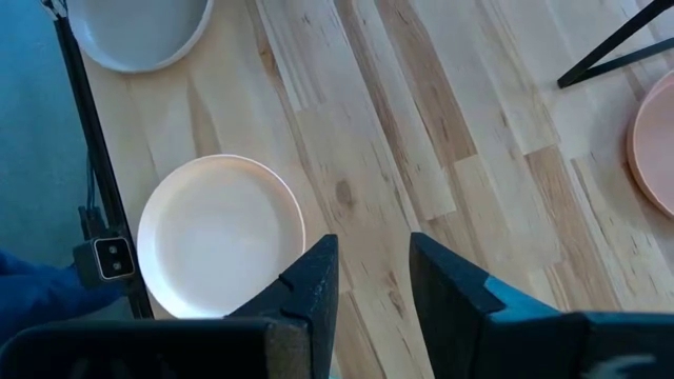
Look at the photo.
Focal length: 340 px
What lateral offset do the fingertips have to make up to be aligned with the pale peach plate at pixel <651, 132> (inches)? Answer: 12.5 in to the right
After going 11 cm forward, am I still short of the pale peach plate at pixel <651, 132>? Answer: yes
